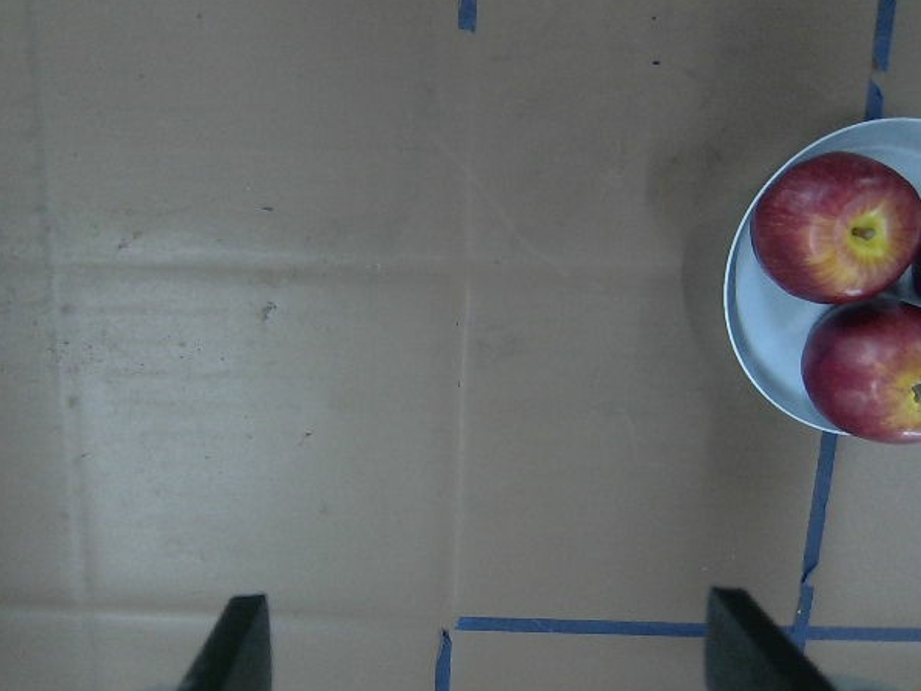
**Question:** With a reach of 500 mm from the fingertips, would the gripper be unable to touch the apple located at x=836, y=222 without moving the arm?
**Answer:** no

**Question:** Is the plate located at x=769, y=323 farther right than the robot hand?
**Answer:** yes

